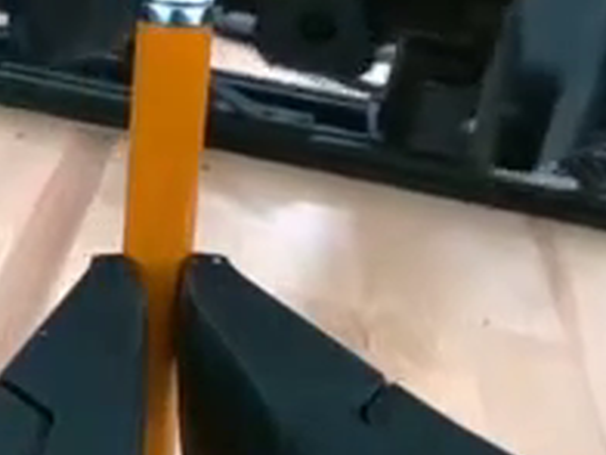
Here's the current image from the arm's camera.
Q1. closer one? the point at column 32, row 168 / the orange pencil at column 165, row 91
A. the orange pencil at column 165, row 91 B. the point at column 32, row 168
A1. A

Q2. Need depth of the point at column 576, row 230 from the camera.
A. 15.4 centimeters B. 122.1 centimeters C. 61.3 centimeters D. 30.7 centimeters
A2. C

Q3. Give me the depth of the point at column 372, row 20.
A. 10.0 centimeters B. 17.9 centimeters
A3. B

